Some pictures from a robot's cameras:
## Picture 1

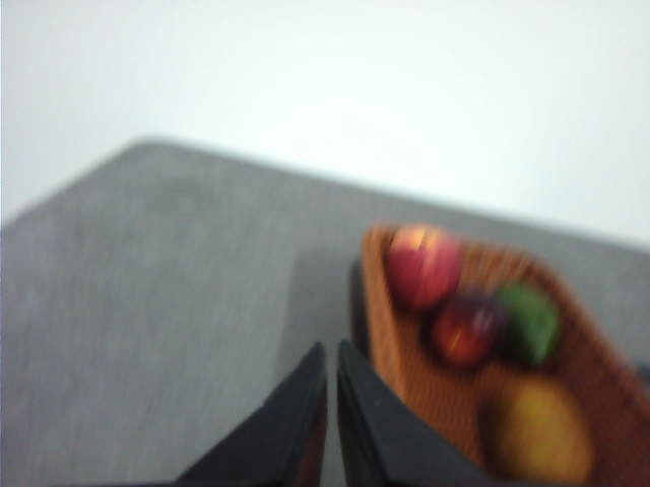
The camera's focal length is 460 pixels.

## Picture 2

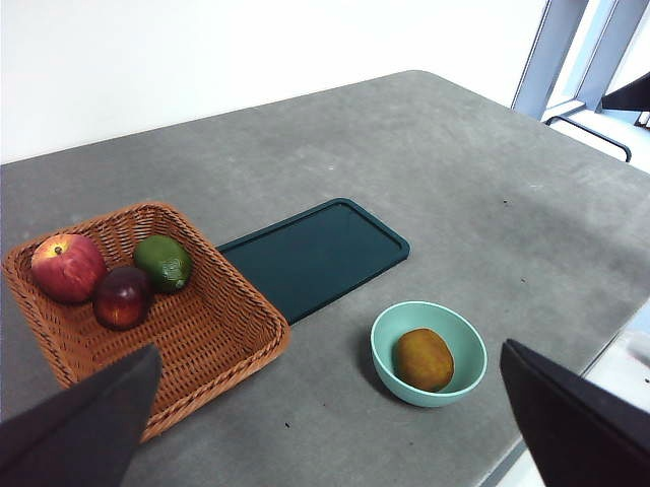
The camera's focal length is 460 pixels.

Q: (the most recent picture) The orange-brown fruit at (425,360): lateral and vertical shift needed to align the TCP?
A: 0.094m to the right; 0.209m down
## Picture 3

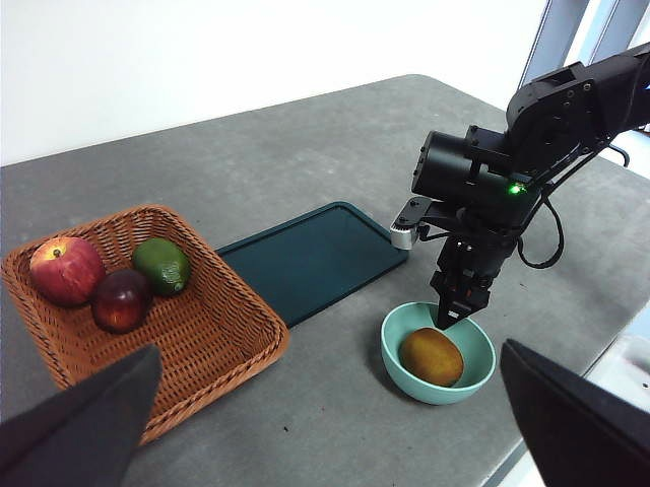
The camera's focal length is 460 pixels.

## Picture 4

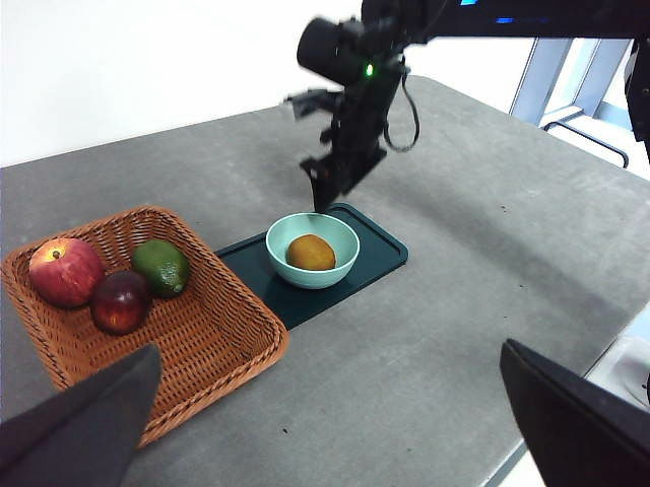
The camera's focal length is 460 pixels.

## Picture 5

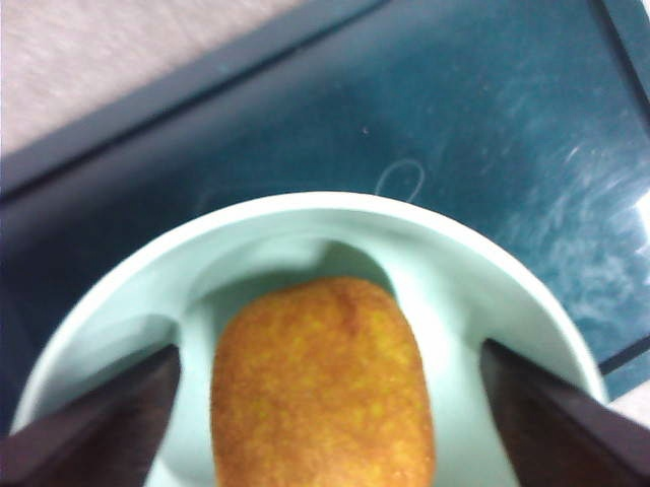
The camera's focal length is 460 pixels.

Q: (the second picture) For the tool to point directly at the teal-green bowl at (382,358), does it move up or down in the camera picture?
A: Down
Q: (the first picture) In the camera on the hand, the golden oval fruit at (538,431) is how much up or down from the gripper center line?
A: 0.132m down
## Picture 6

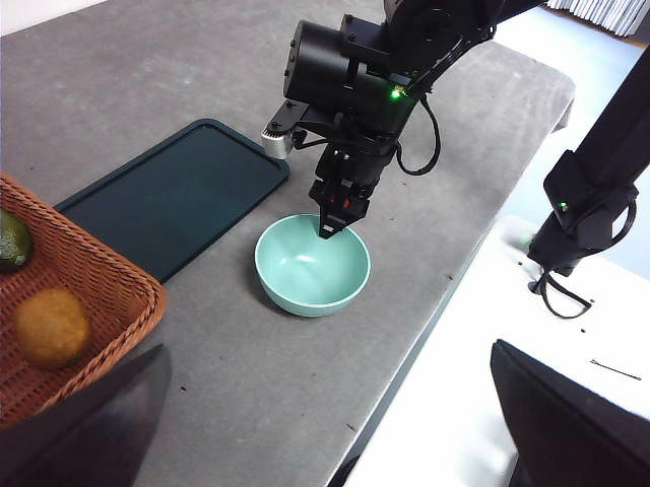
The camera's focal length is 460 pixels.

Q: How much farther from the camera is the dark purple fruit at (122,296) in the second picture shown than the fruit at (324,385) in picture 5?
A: 0.377m
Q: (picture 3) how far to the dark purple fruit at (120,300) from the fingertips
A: 0.417m
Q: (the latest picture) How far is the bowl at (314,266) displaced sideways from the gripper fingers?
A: 0.022m to the left
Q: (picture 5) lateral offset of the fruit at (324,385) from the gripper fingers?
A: 0.003m to the left
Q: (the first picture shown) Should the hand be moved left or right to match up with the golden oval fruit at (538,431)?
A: Right
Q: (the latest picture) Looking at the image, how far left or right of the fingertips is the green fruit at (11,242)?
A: 0.304m to the left
